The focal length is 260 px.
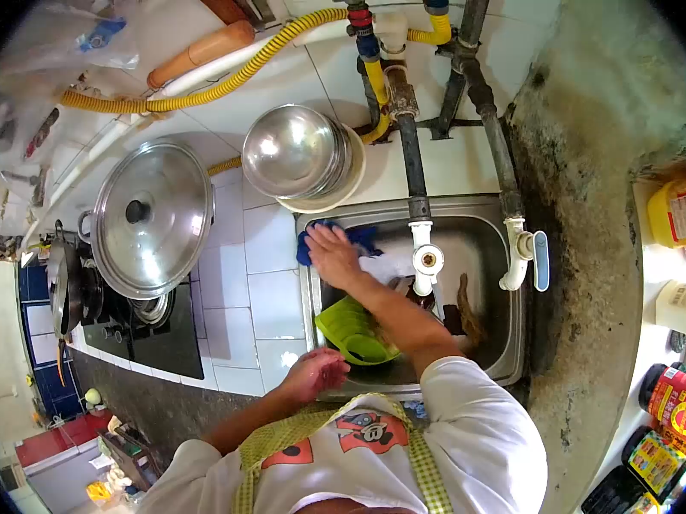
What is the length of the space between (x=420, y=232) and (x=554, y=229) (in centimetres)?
28.9

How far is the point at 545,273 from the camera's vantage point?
0.193m

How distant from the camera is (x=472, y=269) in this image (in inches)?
24.07

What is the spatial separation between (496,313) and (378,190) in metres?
0.414

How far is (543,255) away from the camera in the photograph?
0.639 ft

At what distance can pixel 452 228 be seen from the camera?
0.621 meters

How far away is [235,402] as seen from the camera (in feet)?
1.134

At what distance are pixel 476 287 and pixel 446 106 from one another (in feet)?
1.429

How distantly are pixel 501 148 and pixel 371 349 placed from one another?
1.567 ft

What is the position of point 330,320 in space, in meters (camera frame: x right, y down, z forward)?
(-0.026, 0.128, 0.523)

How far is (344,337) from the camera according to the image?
52.4 centimetres

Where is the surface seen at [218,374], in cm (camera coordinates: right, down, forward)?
(-33.4, 30.9, 59.6)

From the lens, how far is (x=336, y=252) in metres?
0.511

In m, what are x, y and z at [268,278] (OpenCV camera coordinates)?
(-0.166, 0.047, 0.568)

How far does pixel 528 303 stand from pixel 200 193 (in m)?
0.683

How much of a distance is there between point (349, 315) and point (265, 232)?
26.4cm

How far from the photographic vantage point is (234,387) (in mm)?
584

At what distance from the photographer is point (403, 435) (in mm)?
217
